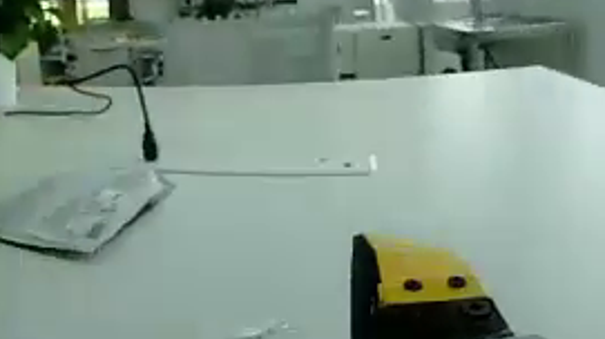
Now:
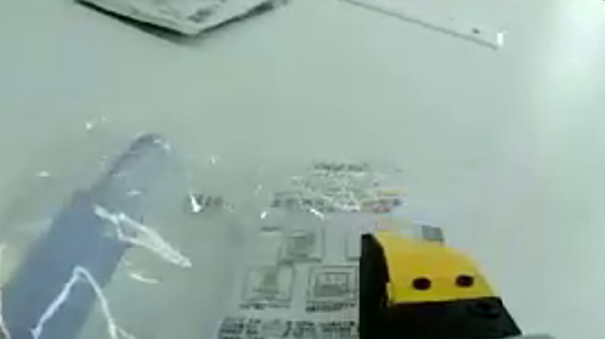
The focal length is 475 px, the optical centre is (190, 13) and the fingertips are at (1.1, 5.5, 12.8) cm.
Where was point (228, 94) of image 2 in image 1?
[139, 299]
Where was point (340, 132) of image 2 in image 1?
[245, 302]
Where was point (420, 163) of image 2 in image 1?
[319, 311]
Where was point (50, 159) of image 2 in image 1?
out of view
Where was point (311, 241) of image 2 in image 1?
out of view
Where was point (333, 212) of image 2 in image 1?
out of view
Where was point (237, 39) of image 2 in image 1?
[133, 241]
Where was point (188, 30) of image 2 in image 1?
[88, 248]
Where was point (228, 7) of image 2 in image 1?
[118, 215]
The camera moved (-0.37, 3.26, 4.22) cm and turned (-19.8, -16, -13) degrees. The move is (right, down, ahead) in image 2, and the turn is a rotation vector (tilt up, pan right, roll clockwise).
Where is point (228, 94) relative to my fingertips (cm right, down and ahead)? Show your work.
Same point in image 1: (139, 299)
Lens distortion: too large to triangulate
Depth by eye ≈ 25.8 cm
Right of the camera = (x - centre x) × depth / focal length = (228 - 190) × 25.8 / 475 = 2.1 cm
Down from the camera = (y - centre y) × depth / focal length = (94 - 13) × 25.8 / 475 = 4.4 cm
From the fingertips = (right, down, depth) - fingertips = (2.1, 4.4, 25.8) - (1.1, 5.5, 12.8) = (1.0, -1.1, 13.0) cm
Is that point where the fingertips would close? no
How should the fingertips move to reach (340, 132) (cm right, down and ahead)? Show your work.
Same point in image 1: (245, 302)
Lens distortion: too large to triangulate
Depth by eye ≈ 23.0 cm
Right of the camera ≈ 7.7 cm
Down from the camera ≈ 6.2 cm
From the fingertips = (right, down, depth) - fingertips = (7.7, 6.2, 23.0) - (1.1, 5.5, 12.8) = (6.6, 0.7, 10.2) cm
Is that point where the fingertips would close? no
